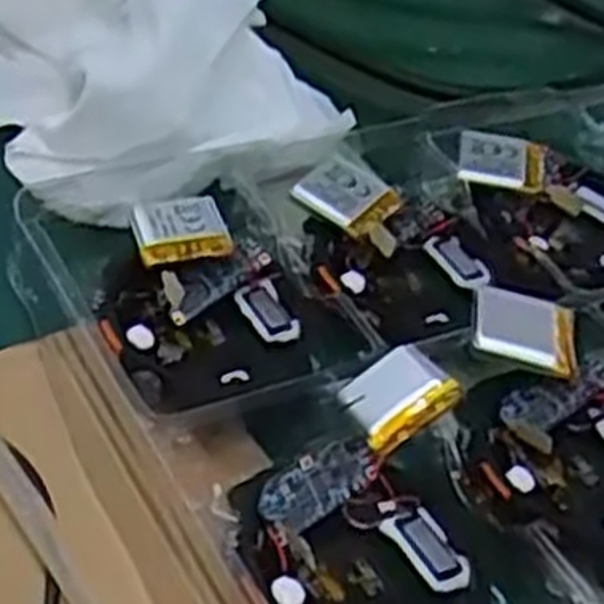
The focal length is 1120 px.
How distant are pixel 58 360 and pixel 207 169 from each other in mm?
72

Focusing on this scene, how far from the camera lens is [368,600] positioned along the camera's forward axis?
21.9 centimetres

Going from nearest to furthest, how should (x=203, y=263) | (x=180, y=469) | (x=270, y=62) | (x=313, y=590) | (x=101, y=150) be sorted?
(x=313, y=590), (x=180, y=469), (x=203, y=263), (x=101, y=150), (x=270, y=62)

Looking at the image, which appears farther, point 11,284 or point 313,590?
point 11,284

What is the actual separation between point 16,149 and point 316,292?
0.100 metres

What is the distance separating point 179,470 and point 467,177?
0.411 ft

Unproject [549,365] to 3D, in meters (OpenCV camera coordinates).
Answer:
(0.054, 0.014, 0.254)

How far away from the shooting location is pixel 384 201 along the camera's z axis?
294 mm

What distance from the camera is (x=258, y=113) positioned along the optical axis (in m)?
0.341

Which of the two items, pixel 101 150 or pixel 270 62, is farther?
pixel 270 62

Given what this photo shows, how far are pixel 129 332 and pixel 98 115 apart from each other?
0.251ft

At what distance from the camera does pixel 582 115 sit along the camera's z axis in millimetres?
356

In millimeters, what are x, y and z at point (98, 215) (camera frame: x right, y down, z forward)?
(-54, -23, 293)

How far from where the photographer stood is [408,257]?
11.76 inches

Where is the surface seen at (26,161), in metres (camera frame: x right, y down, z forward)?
(-0.076, -0.039, 0.306)

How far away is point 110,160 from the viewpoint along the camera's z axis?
0.304 meters

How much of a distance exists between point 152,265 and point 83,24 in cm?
10.6

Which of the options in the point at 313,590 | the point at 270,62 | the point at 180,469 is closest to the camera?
the point at 313,590

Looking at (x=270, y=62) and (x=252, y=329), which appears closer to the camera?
(x=252, y=329)

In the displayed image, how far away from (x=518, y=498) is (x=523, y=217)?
0.103 m

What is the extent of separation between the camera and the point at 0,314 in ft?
0.877

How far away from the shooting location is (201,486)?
0.233 m

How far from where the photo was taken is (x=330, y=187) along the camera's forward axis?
0.956 feet
